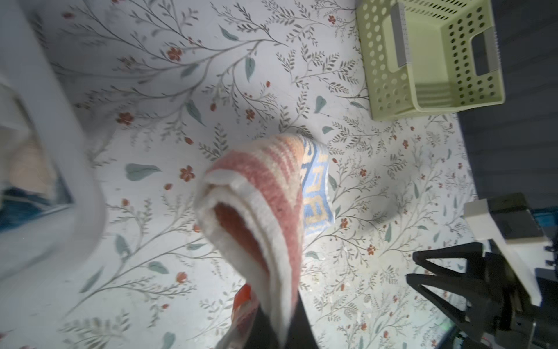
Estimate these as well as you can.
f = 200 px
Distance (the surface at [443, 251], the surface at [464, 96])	0.366 m
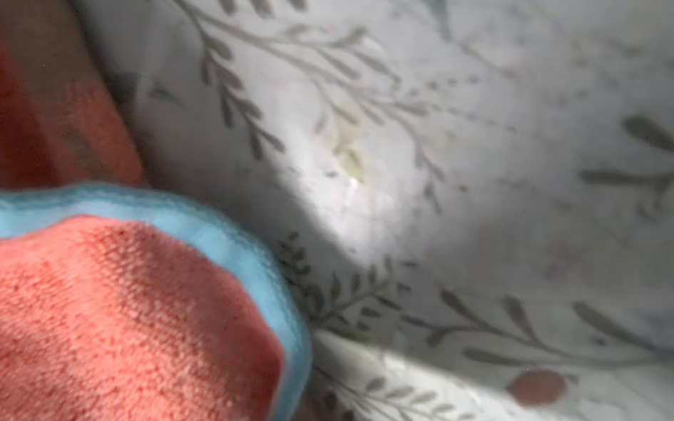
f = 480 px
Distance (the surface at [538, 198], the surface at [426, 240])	0.020 m
